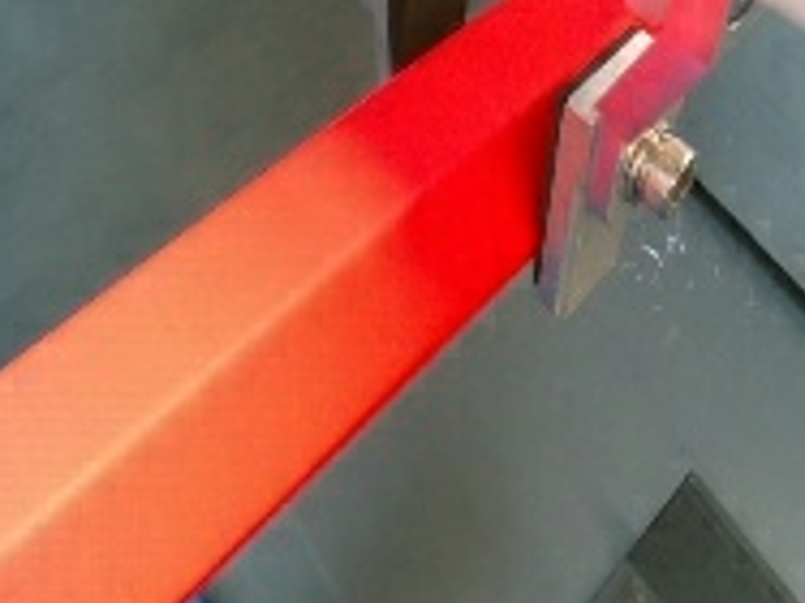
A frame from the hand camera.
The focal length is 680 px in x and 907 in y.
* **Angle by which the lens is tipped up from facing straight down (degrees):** 32
